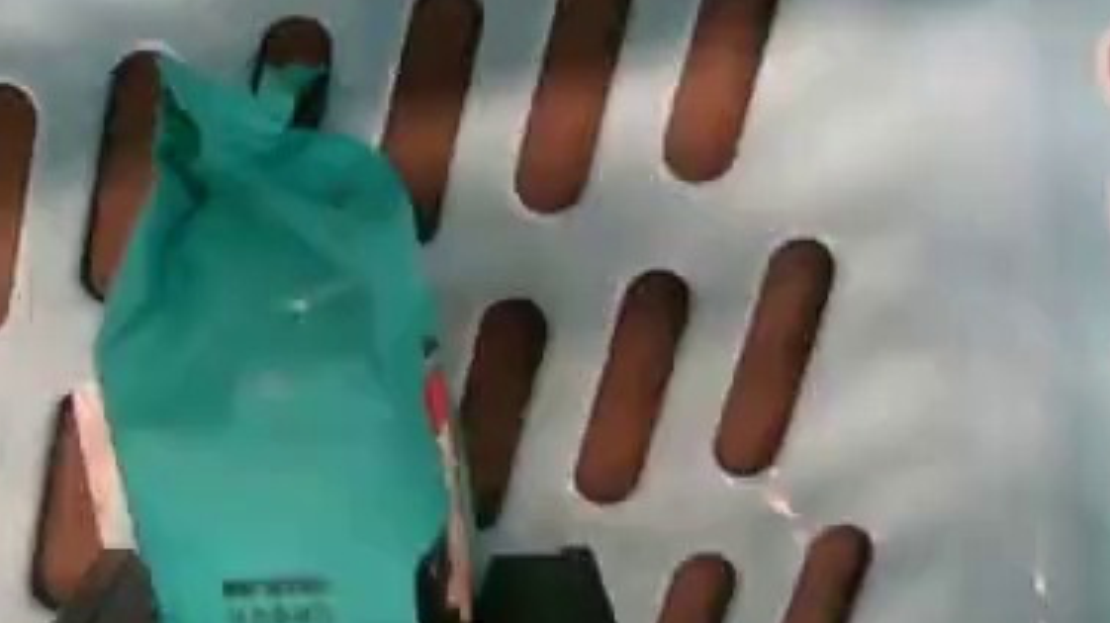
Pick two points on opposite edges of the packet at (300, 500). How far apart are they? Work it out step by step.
Physical span ~ 3.2 cm
Opposite edges: (134, 530), (459, 473)
Span in the image = sqrt((459 - 134)**2 + (530 - 473)**2) = 330 px
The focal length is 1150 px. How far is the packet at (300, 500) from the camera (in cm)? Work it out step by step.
Depth = focal length * physical span / span in the image = 1150 * 3.2 / 330 = 11.2 cm
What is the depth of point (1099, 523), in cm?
16.8
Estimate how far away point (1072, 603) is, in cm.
17.7
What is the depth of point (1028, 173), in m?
0.164
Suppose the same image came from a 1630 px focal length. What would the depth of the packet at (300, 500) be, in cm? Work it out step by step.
Depth = focal length * physical span / span in the image = 1630 * 3.2 / 330 = 15.8 cm
